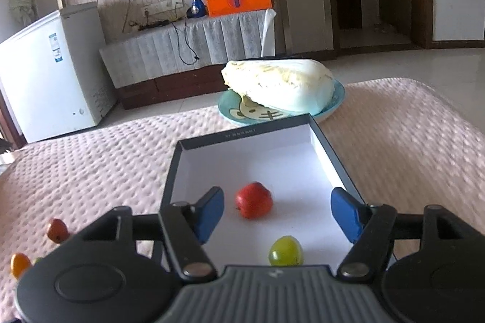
Question: If a torch held at the camera lights two identical objects, which ends up lit more weakly, the small green fruit at x=286, y=252 or the cabbage?
a: the small green fruit
b: the cabbage
Answer: b

Question: Would the red fruit at x=254, y=200 lead if the cabbage and the red fruit at x=254, y=200 got reeled in toward the camera together?
a: no
b: yes
Answer: b

Question: If the photo is revealed on screen with a downward wipe, which of the small green fruit at x=286, y=252 or the red fruit at x=254, y=200 shows up first?
a: the red fruit
b: the small green fruit
Answer: a

